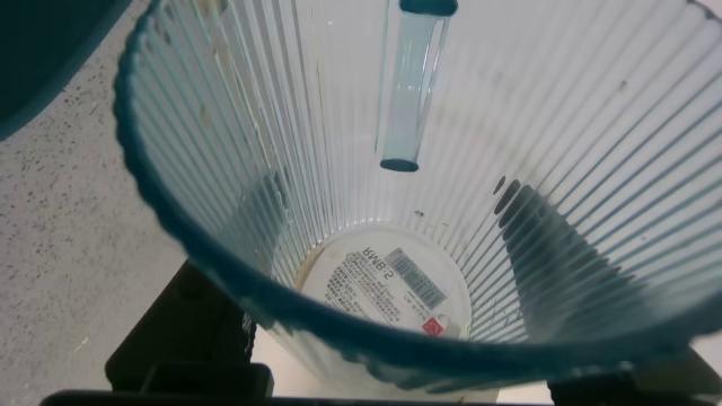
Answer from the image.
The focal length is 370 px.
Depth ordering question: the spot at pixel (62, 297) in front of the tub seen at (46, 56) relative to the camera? No.
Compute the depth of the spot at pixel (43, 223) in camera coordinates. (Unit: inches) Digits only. 9.8
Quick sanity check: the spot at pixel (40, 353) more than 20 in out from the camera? No.
